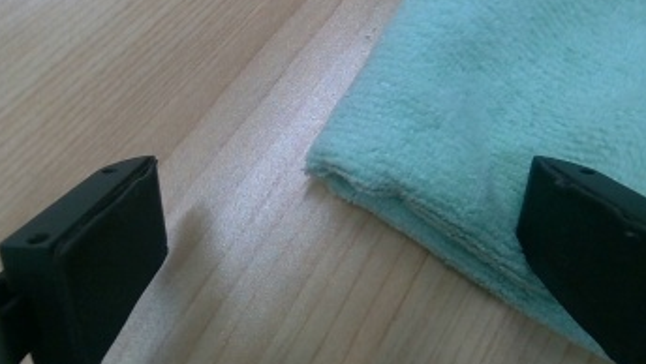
(1) Tell me the distance between the spot at column 160, row 87 and the spot at column 539, row 318.
a) 19 cm
b) 12 cm
c) 8 cm
d) 29 cm
Solution: b) 12 cm
(2) Of the spot at column 245, row 53 and the spot at column 620, row 169, which lies nearer to the camera?
a) the spot at column 245, row 53
b) the spot at column 620, row 169
Solution: b) the spot at column 620, row 169
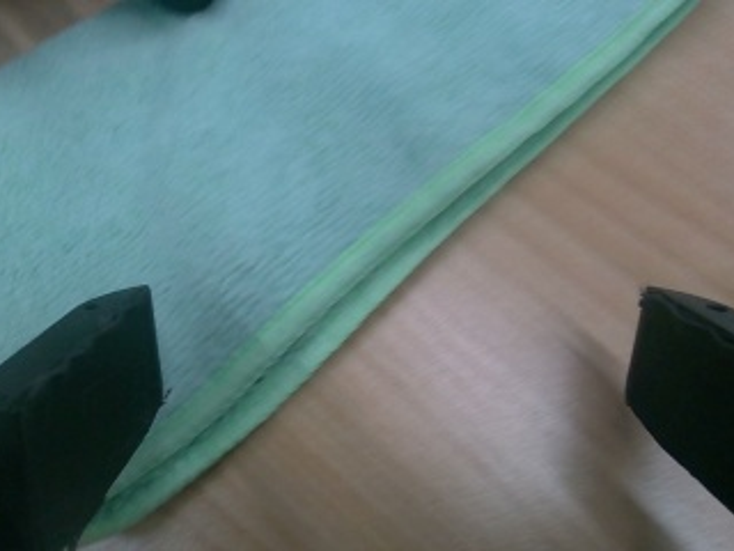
(3) Tell me the distance between the spot at column 42, row 111 and the spot at column 136, row 164.
a) 2 cm
b) 4 cm
Solution: b) 4 cm
(4) Of the spot at column 136, row 164 and the spot at column 379, row 409, which lies nearer to the camera?
a) the spot at column 379, row 409
b) the spot at column 136, row 164
Solution: a) the spot at column 379, row 409
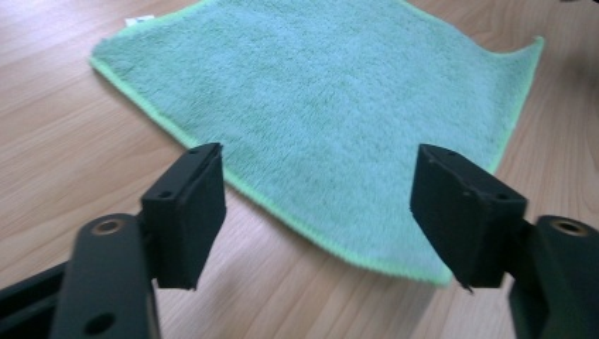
(5) Tell me the distance between the spot at column 496, row 31 and the spot at column 497, row 84.
a) 27 cm
b) 8 cm
c) 15 cm
Solution: b) 8 cm
(6) Of the spot at column 497, row 84 and the spot at column 291, row 294, which lies nearer to the camera?
a) the spot at column 497, row 84
b) the spot at column 291, row 294
Solution: b) the spot at column 291, row 294
